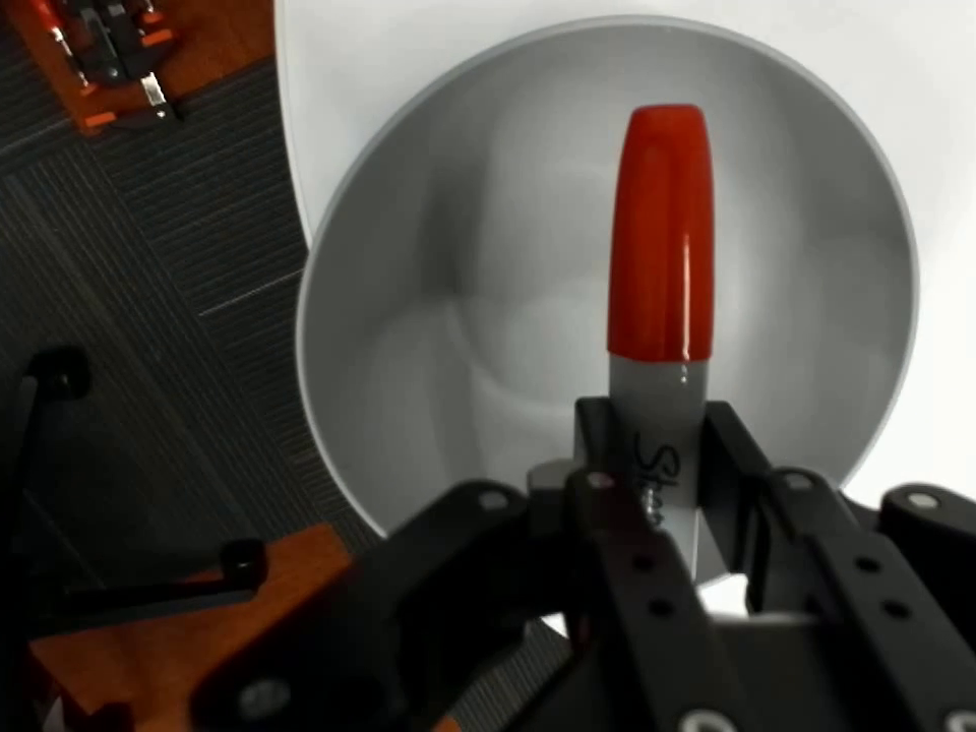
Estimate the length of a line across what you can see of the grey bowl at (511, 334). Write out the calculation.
Physical span ≈ 16.3 cm
Edge pixels: (301, 294), (911, 233)
Span in the image = √((911 - 301)² + (294 - 233)²) = 613 px
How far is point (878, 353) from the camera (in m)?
0.227
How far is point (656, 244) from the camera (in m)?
0.149
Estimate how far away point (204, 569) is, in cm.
118.0
